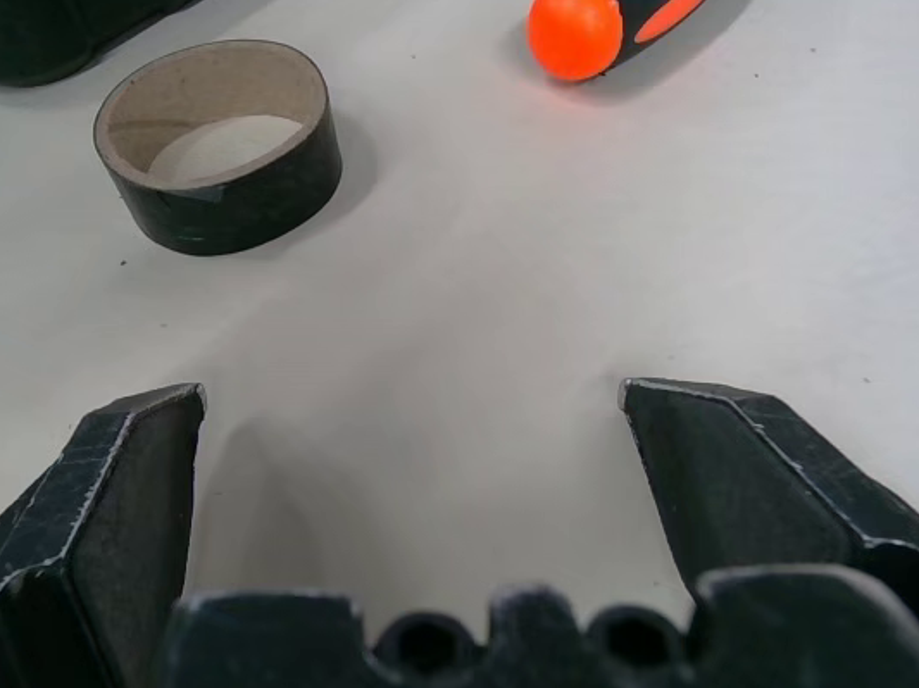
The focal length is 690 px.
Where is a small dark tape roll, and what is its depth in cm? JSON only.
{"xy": [226, 212], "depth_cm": 12.5}
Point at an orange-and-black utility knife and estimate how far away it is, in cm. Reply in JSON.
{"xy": [590, 23], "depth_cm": 13.2}
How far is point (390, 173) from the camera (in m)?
0.139
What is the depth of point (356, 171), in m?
0.140
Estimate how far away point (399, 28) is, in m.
0.167
